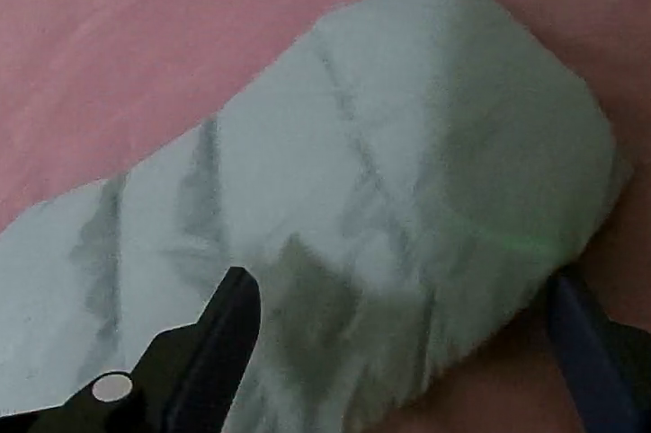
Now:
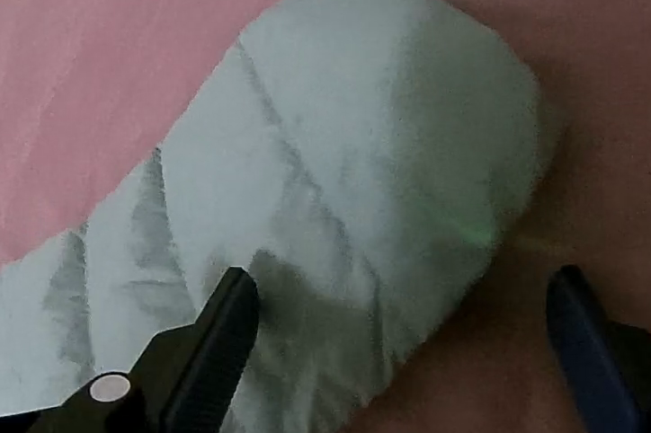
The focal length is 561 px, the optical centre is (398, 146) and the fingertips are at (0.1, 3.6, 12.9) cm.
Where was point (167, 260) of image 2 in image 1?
[214, 233]
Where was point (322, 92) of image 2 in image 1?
[401, 98]
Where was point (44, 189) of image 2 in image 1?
[73, 131]
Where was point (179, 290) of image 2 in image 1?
[221, 262]
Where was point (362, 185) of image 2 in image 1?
[430, 197]
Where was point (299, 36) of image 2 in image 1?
[383, 36]
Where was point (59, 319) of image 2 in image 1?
[86, 271]
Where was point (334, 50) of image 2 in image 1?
[419, 58]
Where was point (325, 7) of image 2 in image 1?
[413, 12]
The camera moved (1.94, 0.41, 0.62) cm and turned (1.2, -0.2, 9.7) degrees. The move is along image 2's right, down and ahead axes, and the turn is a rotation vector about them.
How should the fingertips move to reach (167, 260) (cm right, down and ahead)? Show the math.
Same point in image 1: (214, 233)
Lens distortion: too large to triangulate
Depth ≈ 15.4 cm
Right of the camera ≈ -6.9 cm
Down from the camera ≈ 3.4 cm
From the fingertips = (right, down, depth) − fingertips = (-6.9, 3.4, 15.4) − (0.1, 3.6, 12.9) = (-7.0, -0.2, 2.5) cm
Between the fingers? no
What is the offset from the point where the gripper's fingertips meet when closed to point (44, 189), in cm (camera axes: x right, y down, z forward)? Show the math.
Same point in image 1: (73, 131)
Lens distortion: too large to triangulate
Depth ≈ 24.1 cm
Right of the camera ≈ -17.8 cm
Down from the camera ≈ 2.2 cm
From the fingertips = (right, down, depth) − fingertips = (-17.8, 2.2, 24.1) − (0.1, 3.6, 12.9) = (-17.9, -1.4, 11.2) cm
Between the fingers? no
